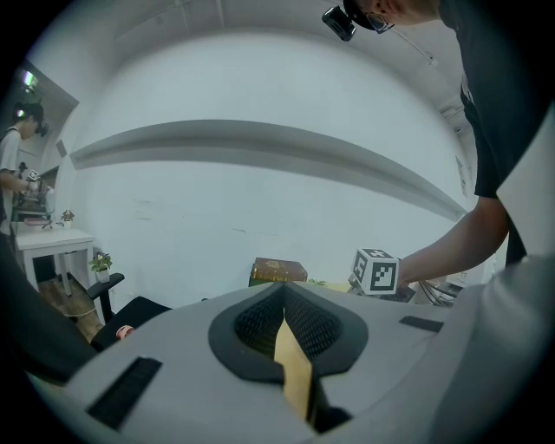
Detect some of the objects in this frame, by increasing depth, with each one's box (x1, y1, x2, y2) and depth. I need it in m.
1. black and white marker cube: [352, 248, 399, 296], 0.192 m
2. brown book: [251, 258, 308, 282], 0.502 m

